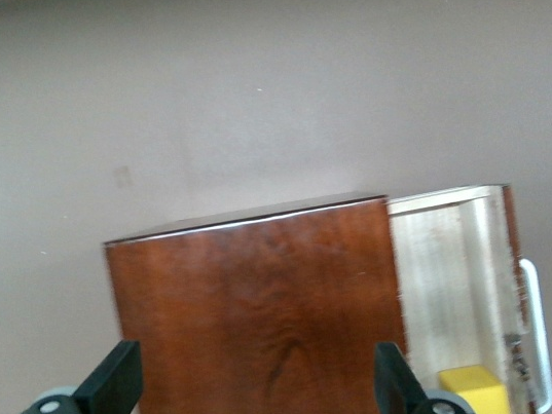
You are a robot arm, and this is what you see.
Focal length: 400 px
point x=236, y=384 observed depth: 14.1 inches
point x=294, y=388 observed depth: 14.0 inches
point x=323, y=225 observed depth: 13.7 inches
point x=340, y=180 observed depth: 21.7 inches
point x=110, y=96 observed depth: 21.9 inches
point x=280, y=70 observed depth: 21.6 inches
